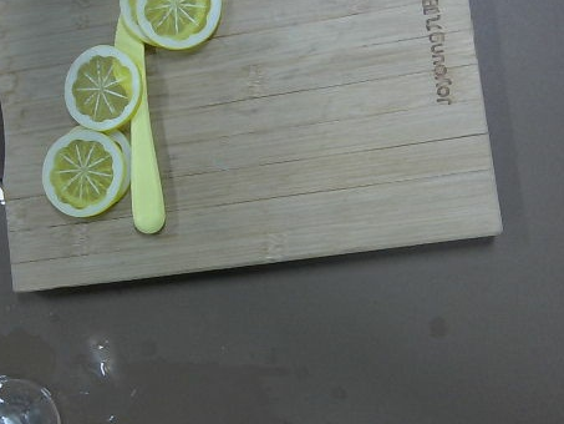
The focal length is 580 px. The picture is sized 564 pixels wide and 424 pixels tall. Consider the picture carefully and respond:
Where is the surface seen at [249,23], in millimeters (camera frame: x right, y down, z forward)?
(-22, -126, 385)

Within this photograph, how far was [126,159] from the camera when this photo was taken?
1.267ft

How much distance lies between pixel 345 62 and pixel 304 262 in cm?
13.5

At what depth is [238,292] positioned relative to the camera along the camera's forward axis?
395 mm

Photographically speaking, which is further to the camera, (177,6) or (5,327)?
(5,327)

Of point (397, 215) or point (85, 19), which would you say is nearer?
point (397, 215)

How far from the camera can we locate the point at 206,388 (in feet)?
1.296

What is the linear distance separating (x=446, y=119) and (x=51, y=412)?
338 mm

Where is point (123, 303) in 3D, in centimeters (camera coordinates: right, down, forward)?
(-11.2, 6.5, 40.5)

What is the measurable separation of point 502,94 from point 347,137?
4.15 inches

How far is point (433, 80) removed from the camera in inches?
14.55

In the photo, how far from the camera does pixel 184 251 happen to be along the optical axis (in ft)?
1.261

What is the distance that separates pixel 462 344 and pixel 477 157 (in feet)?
0.396

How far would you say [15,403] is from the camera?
1.347 feet

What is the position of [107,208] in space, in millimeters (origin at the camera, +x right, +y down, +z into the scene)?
(-119, -2, 390)

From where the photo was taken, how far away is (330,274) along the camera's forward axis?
1.272ft

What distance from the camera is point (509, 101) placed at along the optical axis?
0.379 metres

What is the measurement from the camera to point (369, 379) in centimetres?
38.2

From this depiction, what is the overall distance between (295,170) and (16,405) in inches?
10.33

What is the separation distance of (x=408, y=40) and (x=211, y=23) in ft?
0.426

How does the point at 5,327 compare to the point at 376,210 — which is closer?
the point at 376,210
